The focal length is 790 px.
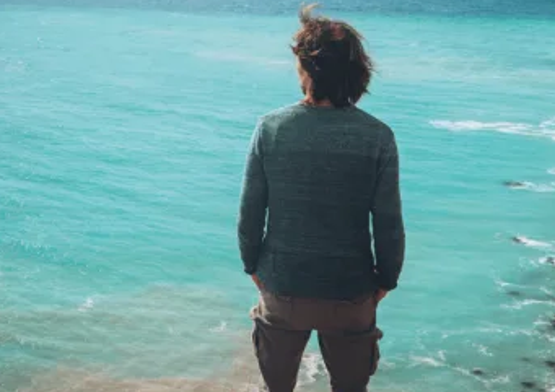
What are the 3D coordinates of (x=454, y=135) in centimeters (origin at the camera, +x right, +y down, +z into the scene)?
(1032, -362, 4904)

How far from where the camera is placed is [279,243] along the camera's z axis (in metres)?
4.80

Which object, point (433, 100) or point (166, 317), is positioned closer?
point (166, 317)

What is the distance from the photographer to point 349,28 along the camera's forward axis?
4720mm

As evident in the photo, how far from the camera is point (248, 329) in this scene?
23862mm

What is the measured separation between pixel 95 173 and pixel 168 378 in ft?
67.7

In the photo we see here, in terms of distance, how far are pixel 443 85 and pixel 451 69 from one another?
8930mm

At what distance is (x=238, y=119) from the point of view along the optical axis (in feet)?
171

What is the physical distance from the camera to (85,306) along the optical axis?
81.2 feet

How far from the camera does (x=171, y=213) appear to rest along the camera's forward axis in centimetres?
3385

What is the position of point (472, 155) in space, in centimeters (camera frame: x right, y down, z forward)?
(1031, -224, 4468)

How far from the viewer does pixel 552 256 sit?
30.0m

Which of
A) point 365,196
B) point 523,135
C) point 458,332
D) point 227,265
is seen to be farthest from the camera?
point 523,135

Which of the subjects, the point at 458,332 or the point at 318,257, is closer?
the point at 318,257

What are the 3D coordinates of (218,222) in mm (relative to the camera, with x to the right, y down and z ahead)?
(-2494, 1090, 33195)

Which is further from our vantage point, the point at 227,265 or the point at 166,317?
the point at 227,265

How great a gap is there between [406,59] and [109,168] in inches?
1815

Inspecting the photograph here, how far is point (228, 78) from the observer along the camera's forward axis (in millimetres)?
66215

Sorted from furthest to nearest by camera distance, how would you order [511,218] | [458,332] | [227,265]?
[511,218] → [227,265] → [458,332]

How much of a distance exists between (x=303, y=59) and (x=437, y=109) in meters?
53.2

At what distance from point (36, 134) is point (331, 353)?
44.3m

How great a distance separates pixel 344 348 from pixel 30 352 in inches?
727

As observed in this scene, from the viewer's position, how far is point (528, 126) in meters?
52.2
